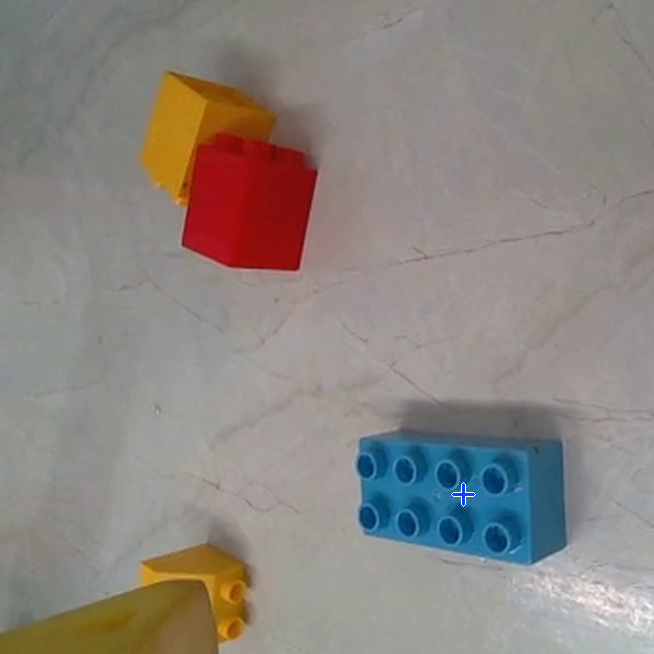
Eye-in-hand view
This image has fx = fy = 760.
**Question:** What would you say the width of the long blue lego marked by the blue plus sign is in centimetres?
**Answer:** 3.4 cm.

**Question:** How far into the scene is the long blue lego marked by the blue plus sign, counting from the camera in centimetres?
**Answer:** 21.8 cm.

